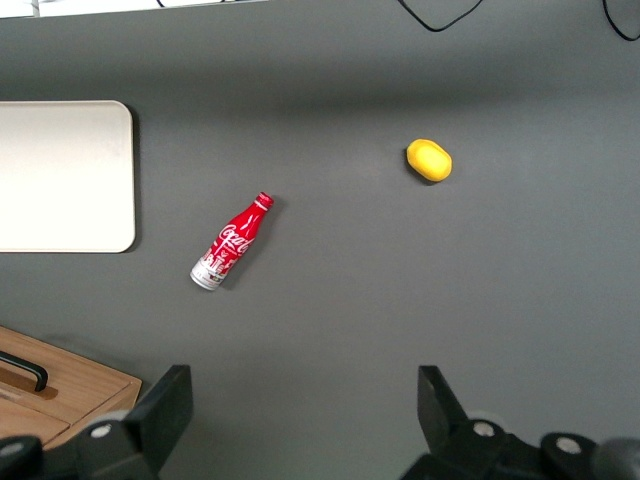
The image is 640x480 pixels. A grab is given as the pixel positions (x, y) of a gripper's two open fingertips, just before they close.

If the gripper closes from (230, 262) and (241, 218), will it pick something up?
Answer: No

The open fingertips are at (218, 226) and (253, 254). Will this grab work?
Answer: Yes

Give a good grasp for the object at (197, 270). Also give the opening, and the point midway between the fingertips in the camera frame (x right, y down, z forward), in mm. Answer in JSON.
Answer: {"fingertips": [[220, 227], [251, 253]], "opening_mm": 72, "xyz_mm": [-155, 0, 676]}

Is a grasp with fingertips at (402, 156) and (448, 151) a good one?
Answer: Yes

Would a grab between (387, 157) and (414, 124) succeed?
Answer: No

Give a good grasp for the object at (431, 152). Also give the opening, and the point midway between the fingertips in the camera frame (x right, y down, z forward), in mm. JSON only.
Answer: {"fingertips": [[414, 178], [440, 144]], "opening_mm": 73, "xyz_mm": [177, -137, 663]}

